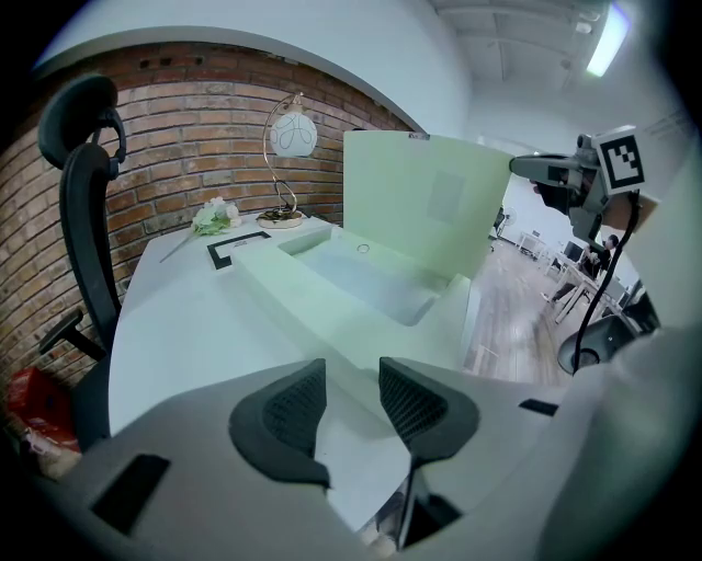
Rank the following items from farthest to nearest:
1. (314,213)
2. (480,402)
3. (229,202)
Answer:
1. (314,213)
2. (229,202)
3. (480,402)

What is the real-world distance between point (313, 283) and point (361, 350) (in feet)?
0.30

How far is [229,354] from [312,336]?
0.11 meters

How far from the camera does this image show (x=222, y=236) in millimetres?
383

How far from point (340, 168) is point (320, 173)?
14.7 cm

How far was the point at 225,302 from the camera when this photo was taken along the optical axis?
203 mm

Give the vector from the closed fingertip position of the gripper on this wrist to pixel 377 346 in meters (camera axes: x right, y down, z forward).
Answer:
(0.012, -0.002, 0.013)

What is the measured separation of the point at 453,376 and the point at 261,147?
0.85m

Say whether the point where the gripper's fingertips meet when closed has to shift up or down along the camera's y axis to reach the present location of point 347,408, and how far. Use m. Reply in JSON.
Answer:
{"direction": "down", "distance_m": 0.060}

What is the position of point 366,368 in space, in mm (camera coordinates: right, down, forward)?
(11, 66, 114)

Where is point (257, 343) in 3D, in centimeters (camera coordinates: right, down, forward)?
(-10.7, 7.2, 16.6)

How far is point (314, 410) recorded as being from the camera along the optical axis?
9.6 centimetres

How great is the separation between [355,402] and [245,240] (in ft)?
1.34

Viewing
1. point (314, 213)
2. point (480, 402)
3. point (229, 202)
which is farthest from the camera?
point (314, 213)

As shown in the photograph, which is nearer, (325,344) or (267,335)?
(325,344)

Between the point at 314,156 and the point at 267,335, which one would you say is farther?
the point at 314,156

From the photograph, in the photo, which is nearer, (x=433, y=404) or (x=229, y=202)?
(x=433, y=404)

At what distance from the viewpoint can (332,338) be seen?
0.12 metres

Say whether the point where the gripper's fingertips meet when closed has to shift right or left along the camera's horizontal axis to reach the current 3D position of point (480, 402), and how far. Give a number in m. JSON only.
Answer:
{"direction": "right", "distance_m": 0.045}

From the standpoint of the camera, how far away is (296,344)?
16.5 centimetres

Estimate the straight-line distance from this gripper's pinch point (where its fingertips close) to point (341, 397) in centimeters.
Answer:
6.1

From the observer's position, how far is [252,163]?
0.52m

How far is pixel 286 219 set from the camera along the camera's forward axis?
0.48 meters

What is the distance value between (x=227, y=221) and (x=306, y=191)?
0.47m

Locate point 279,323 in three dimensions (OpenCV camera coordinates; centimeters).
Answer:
(-8.3, 5.0, 17.7)

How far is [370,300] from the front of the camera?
250 mm

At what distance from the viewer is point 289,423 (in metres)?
0.07
